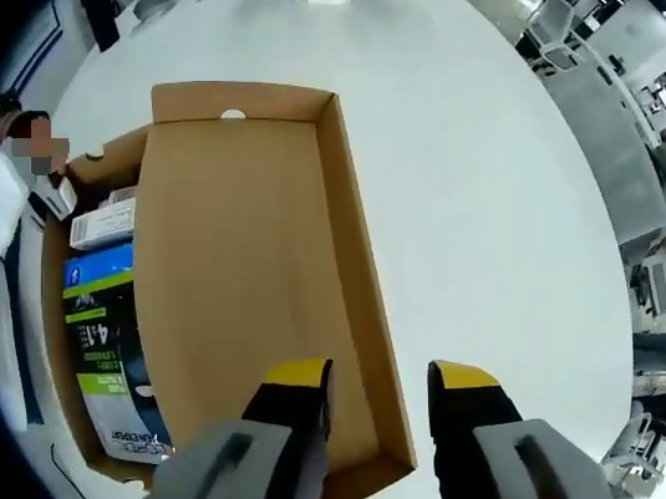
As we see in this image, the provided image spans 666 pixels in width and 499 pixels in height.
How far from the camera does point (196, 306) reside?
0.151 m

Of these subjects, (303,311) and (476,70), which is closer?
(303,311)

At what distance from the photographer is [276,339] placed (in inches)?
6.57

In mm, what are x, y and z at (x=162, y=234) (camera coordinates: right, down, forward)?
(-118, -9, 152)

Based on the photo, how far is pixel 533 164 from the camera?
309 mm

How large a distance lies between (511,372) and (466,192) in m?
0.226

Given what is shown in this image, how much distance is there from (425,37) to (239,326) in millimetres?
551

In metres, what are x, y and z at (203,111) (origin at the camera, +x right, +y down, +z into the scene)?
(-0.109, -0.110, 0.174)

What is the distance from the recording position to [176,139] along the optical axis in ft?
0.554

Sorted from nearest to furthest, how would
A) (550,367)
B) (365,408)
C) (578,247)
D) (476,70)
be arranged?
(365,408) → (550,367) → (578,247) → (476,70)

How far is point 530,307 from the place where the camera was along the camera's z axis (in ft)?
0.825

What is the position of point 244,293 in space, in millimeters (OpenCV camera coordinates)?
(-59, 29, 167)

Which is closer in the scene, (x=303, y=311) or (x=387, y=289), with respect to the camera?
(x=303, y=311)

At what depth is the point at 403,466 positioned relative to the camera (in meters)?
0.139

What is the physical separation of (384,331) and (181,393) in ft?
0.461

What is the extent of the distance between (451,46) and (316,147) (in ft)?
1.397

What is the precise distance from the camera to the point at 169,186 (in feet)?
0.527

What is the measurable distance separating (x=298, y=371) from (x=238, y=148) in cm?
16.9

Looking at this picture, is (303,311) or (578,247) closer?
(303,311)

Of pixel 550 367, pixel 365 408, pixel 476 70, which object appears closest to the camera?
pixel 365 408

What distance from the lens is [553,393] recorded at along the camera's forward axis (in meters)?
0.225

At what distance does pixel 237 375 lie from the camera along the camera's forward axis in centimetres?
15.0

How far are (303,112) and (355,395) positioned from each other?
0.230 m
